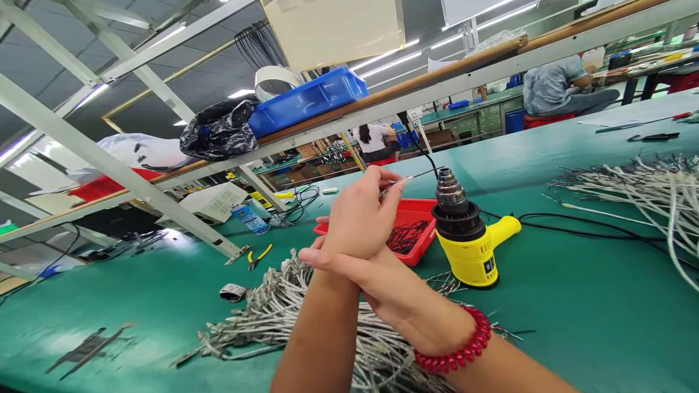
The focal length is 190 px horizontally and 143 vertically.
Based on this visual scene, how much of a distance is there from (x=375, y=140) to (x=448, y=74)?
8.109 feet

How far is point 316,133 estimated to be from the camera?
0.404 meters

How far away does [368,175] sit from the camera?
7.25 inches

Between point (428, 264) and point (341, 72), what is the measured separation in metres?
0.529

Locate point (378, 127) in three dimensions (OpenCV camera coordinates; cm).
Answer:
(42.0, -131.9, 262.6)

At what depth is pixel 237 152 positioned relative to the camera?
0.375m

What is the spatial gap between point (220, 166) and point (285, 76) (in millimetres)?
346

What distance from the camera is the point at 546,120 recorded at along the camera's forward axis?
1914 millimetres

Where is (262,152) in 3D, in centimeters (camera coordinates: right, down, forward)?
(-20.4, -14.2, 47.1)

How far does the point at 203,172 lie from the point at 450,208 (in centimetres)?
63.5

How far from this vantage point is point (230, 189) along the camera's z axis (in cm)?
155.7

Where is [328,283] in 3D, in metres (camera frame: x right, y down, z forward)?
(-0.016, 0.097, 0.168)

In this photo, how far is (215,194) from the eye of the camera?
4.701 ft

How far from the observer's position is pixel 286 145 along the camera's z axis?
1.447 ft

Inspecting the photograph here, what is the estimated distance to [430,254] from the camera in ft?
1.385

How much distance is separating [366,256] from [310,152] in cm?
380.5

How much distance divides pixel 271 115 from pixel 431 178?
139.0 cm

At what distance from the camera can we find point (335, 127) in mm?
383
